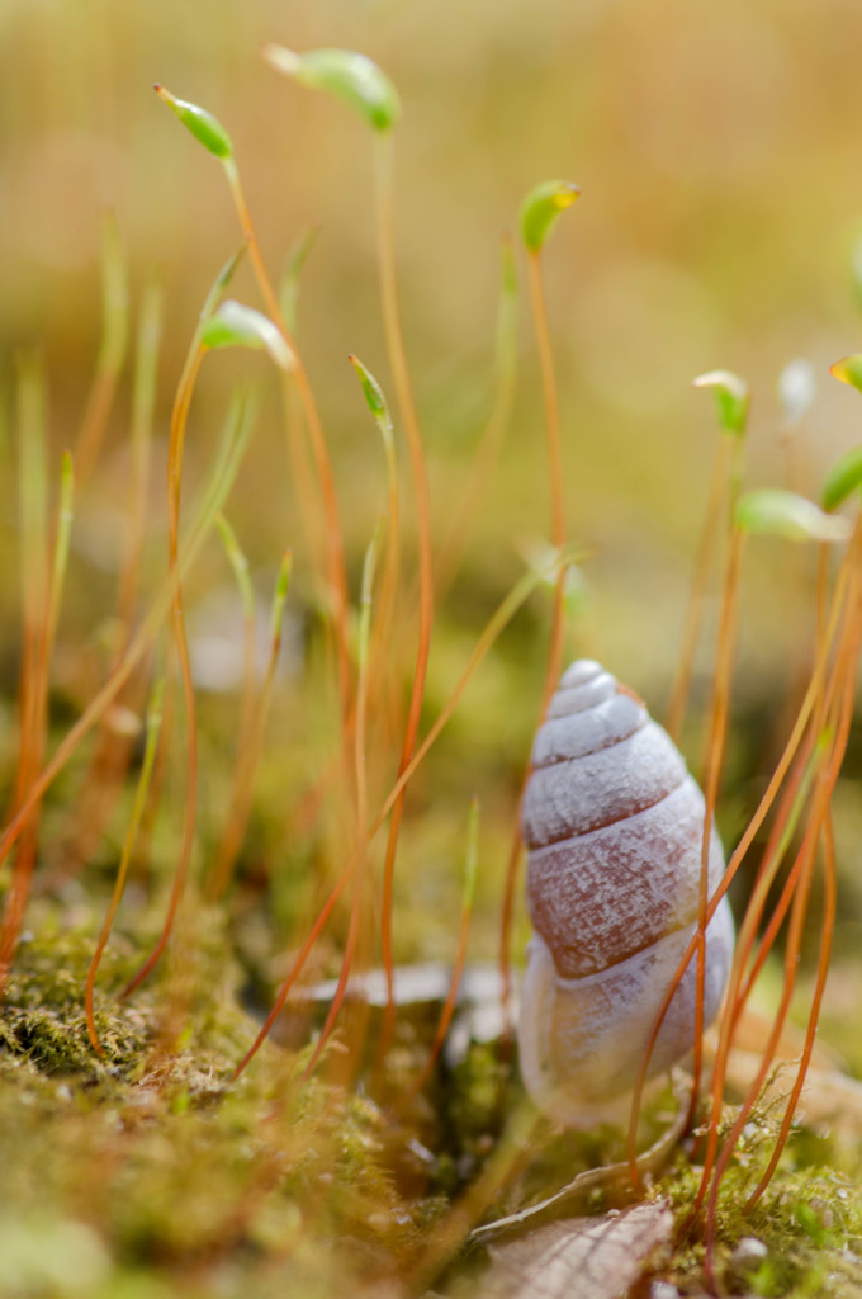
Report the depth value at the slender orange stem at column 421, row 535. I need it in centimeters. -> 2.8 cm.
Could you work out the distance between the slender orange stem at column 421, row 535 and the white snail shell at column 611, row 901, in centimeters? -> 0.9 cm.
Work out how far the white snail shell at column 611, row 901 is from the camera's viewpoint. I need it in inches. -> 1.1 in.
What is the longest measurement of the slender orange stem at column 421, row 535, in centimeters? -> 2.0 cm.
